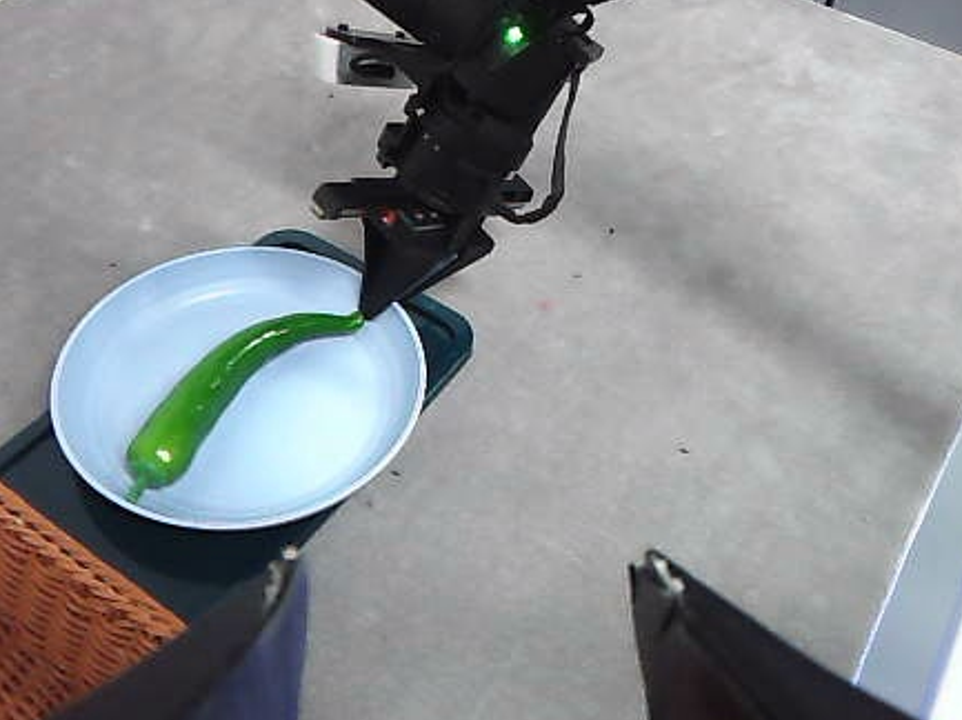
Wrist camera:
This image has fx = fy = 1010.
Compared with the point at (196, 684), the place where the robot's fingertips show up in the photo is higher.
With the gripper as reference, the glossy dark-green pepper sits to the left.
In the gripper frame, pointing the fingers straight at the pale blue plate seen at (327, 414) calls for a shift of 8.3 centimetres left and 14.5 centimetres down.
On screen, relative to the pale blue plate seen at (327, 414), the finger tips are lower.
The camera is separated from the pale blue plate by 57.2 centimetres.
